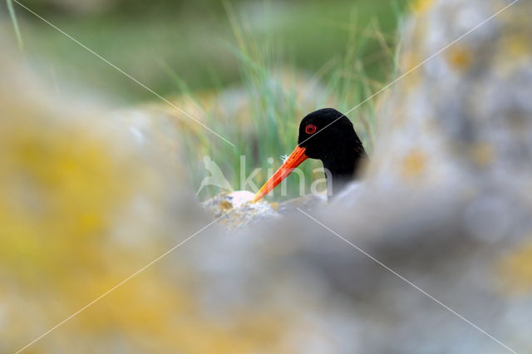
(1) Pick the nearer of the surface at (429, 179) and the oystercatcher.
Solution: surface at (429, 179)
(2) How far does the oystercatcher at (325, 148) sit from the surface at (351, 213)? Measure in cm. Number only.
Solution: 45.3
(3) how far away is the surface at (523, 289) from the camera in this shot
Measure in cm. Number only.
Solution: 70.3
